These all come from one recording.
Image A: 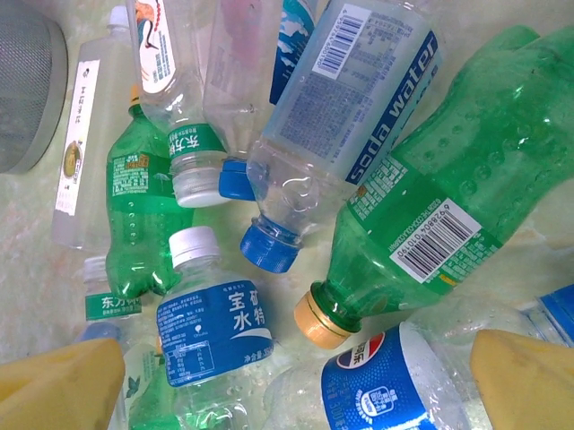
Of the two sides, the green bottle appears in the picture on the right.
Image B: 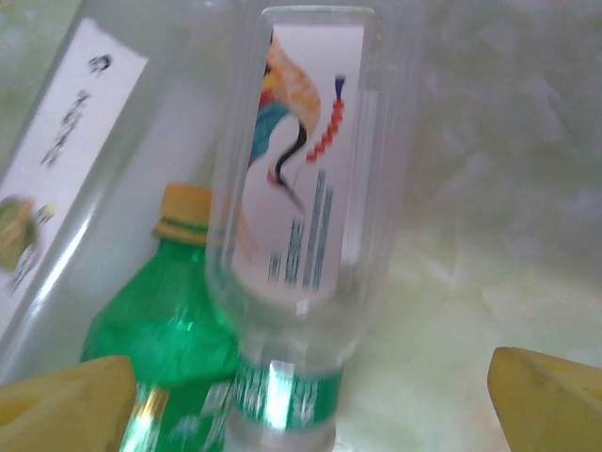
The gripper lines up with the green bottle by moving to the left.
